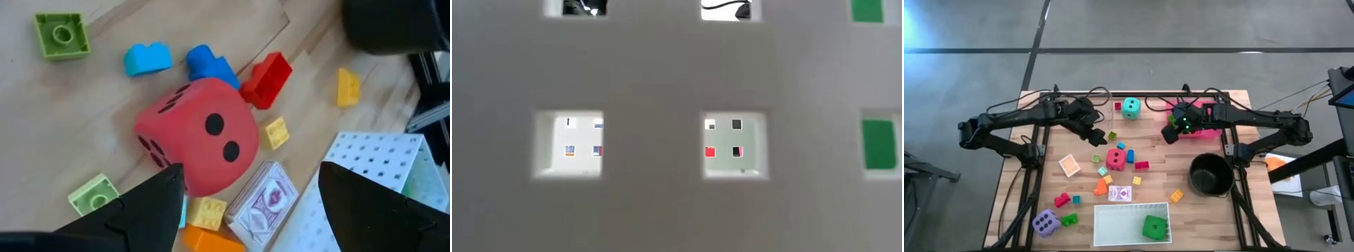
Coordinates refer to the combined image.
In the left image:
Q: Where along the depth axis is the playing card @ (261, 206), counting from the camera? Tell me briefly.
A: Looks like 33.2 centimetres.
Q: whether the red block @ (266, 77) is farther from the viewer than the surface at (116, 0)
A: Yep.
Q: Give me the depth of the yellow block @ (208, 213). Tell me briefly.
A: It's 28.9 centimetres away.
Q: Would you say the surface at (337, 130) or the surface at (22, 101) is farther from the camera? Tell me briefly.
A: The surface at (337, 130) is the more distant one.
